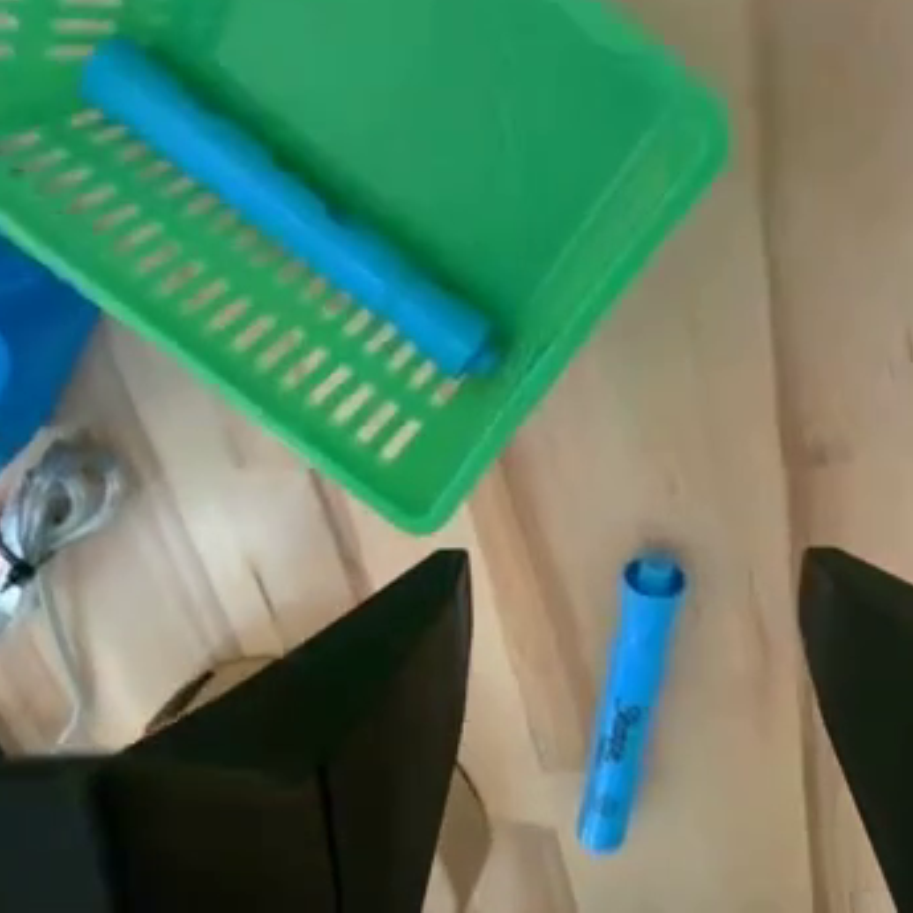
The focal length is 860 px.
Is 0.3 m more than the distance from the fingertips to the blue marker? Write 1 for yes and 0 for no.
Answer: 1
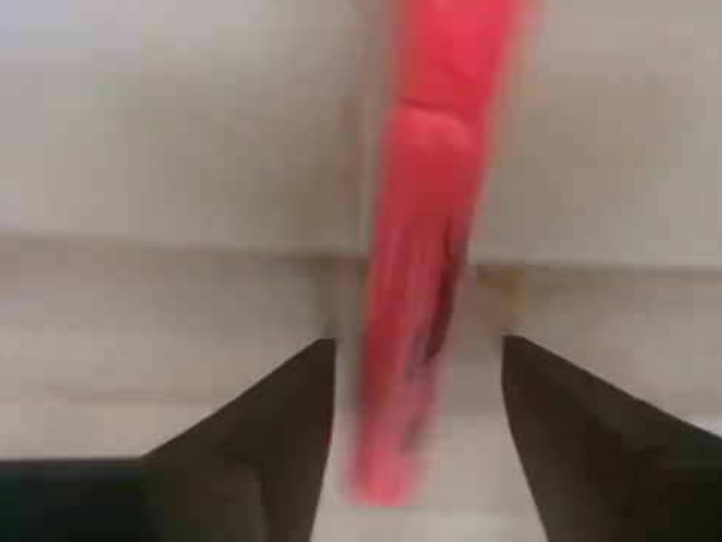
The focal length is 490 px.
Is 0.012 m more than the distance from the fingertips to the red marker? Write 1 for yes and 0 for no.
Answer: 0
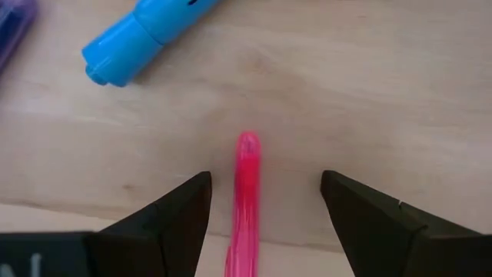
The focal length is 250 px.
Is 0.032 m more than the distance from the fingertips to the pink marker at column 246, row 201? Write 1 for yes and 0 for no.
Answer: 1
